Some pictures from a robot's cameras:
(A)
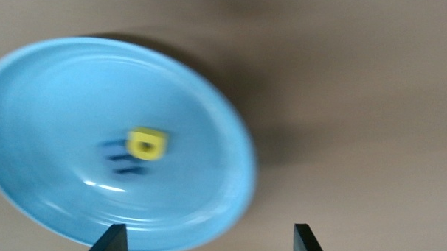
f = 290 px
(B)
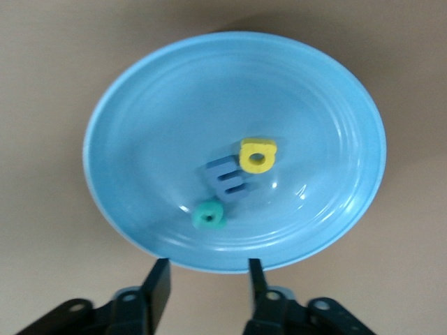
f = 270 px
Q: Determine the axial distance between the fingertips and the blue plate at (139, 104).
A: 0.7 cm
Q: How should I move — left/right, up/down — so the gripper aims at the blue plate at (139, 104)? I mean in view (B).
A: left 4.1 cm, up 10.1 cm
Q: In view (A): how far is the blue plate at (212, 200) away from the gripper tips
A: 7.2 cm
